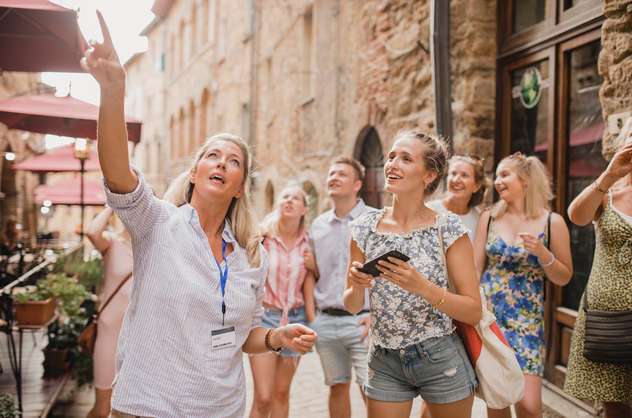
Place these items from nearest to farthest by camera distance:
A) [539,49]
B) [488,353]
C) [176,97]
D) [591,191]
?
[488,353] < [591,191] < [539,49] < [176,97]

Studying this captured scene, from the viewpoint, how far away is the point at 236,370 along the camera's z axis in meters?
2.09

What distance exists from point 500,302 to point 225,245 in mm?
1836

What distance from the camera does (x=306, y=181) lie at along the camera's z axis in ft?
35.2

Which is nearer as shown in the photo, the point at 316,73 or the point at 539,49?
the point at 539,49

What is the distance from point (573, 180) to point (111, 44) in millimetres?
4011

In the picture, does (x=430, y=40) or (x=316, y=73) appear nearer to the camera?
(x=430, y=40)

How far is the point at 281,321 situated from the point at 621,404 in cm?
209

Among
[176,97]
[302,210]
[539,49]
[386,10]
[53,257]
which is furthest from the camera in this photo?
[176,97]

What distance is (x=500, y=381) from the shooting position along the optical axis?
7.63 ft

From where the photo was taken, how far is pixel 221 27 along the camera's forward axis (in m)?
17.6

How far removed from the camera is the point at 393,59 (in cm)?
690

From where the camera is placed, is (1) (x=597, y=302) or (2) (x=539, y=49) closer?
(1) (x=597, y=302)

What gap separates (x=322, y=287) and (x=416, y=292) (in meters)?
1.71

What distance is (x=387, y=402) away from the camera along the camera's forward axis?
2.39 m

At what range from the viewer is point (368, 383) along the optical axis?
8.16 ft

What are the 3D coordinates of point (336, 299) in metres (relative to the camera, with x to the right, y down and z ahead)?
(0.14, 0.63, 3.71)

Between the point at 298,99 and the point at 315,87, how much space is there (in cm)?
100

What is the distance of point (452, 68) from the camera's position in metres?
5.67

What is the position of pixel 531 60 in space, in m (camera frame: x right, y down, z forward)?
(1.99, -1.37, 4.93)

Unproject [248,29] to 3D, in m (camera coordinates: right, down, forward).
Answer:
(-1.84, -4.85, 14.46)

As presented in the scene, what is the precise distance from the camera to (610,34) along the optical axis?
357cm

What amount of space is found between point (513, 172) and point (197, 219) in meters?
2.18
